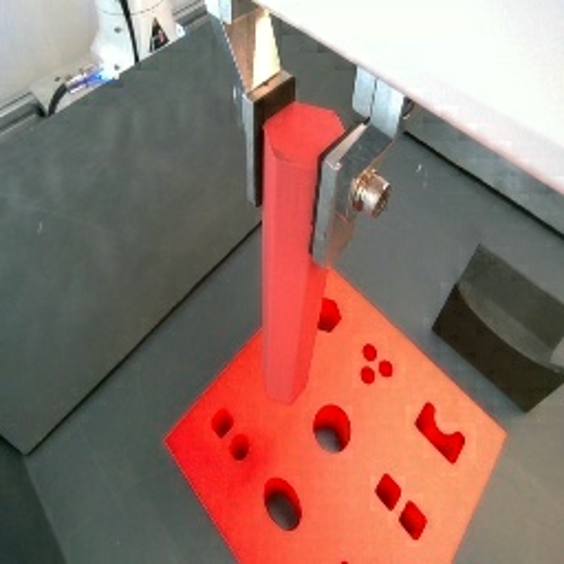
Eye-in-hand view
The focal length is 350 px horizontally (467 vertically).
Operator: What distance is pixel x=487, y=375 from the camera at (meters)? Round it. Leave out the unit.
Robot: 0.40
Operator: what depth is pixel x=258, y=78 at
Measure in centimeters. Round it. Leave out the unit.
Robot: 12
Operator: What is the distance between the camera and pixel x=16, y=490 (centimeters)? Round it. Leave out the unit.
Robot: 32
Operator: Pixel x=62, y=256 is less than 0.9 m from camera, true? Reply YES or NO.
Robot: YES.
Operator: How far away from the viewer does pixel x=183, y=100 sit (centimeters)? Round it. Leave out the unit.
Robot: 44
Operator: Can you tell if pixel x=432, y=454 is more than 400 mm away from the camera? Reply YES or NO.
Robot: NO.
